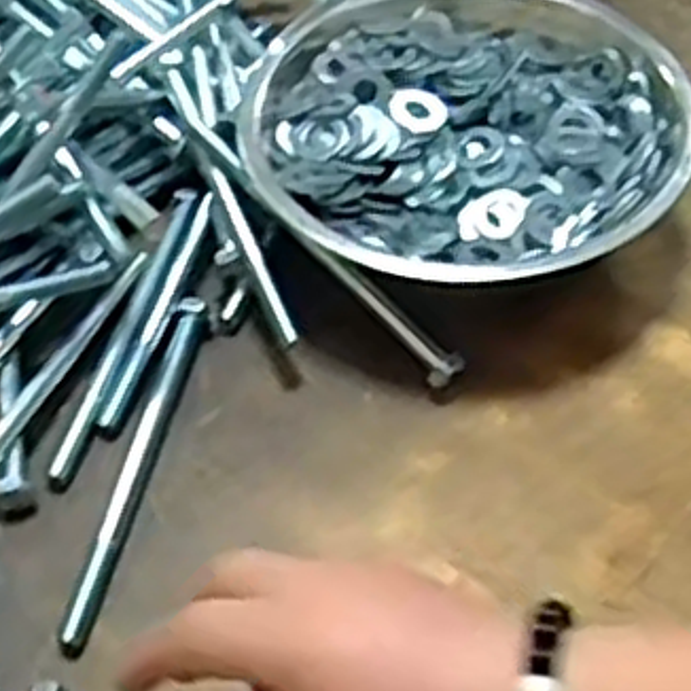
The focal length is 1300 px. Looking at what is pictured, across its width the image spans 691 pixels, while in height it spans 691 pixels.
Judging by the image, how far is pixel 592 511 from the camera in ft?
1.603

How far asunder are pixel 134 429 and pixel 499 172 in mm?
189

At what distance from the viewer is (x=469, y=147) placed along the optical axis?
0.568 meters

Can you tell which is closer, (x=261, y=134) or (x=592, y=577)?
(x=592, y=577)

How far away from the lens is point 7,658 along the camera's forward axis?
45.0 centimetres

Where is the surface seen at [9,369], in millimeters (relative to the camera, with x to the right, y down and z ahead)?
(-138, 10, 525)

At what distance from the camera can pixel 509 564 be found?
472mm

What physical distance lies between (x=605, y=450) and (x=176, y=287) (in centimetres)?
18.5

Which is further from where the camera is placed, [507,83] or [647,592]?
[507,83]

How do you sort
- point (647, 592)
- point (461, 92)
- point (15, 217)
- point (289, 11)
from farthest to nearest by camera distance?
point (289, 11) → point (461, 92) → point (15, 217) → point (647, 592)

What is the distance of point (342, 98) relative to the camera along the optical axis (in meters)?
0.556

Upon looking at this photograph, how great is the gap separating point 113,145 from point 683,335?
0.263 metres

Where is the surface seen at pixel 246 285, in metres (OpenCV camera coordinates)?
(-0.041, -0.025, 0.538)

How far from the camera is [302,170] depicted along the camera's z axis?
535 millimetres

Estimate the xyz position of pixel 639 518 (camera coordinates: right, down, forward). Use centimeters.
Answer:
(10.7, 6.3, 48.6)

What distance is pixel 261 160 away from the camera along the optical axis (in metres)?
0.533

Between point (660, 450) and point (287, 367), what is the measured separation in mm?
148

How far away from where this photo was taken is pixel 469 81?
0.578m

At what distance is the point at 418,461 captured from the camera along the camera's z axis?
0.500 m

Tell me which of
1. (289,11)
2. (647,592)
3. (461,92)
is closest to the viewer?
(647,592)

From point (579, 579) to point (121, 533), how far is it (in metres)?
0.164

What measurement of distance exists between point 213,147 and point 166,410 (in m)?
0.117

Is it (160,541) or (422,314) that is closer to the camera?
(160,541)
